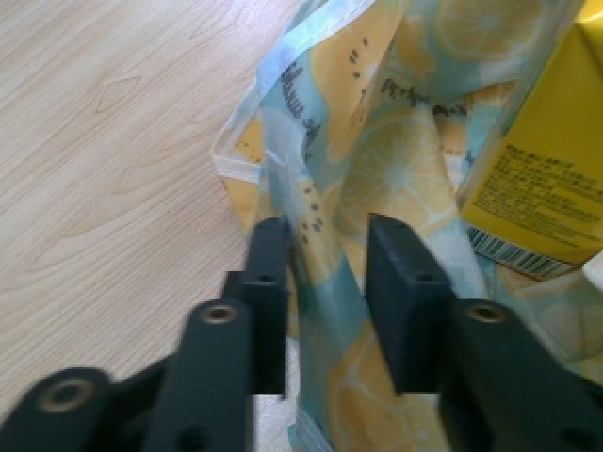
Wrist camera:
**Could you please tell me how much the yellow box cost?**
Sorry, I can't tell its price from the photo.

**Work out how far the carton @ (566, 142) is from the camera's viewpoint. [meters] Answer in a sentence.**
In camera coordinates, the carton @ (566, 142) has a depth of 0.097 m.

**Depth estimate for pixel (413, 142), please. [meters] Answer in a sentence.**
Measured from the camera, pixel (413, 142) is 0.171 m away.

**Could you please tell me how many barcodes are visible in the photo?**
There is one barcode visible.

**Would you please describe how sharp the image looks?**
The image is rather soft and slightly blurry, especially around the dark gripper fingers.

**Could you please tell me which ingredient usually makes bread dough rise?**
Yeast.

